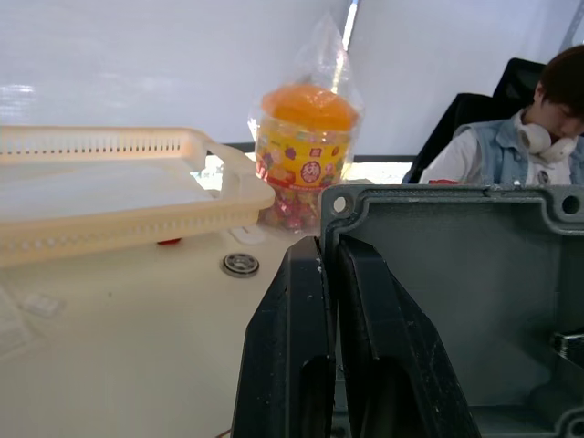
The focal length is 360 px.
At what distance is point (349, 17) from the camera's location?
0.902 meters

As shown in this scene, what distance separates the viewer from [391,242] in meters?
0.100

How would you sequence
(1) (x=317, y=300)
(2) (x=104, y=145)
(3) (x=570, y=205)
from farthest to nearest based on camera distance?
(2) (x=104, y=145), (3) (x=570, y=205), (1) (x=317, y=300)

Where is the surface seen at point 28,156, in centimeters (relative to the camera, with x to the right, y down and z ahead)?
(-31.4, -7.2, 41.9)

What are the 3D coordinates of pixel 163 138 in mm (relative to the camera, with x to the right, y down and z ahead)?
(-192, -117, 530)

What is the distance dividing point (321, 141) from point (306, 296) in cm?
43.6

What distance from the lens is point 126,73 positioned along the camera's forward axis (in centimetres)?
66.6

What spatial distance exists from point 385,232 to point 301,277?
0.124 feet

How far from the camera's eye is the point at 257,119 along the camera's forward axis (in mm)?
515

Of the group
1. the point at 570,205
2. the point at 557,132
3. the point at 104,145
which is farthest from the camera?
the point at 557,132

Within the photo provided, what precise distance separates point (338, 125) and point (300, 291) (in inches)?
17.91

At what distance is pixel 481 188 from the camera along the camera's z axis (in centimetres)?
9.0

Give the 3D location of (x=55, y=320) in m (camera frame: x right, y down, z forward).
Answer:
(-0.211, 0.092, 0.313)

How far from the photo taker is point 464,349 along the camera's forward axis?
0.345 ft

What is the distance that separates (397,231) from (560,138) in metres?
1.066

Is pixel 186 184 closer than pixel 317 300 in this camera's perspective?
No

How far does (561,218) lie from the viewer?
8.9 centimetres

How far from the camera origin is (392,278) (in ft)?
0.233

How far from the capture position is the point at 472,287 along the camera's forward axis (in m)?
0.104

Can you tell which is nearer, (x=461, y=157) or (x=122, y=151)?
(x=122, y=151)

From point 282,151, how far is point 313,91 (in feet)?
0.301

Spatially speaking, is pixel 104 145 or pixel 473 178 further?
pixel 473 178

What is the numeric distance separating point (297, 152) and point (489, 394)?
1.338ft
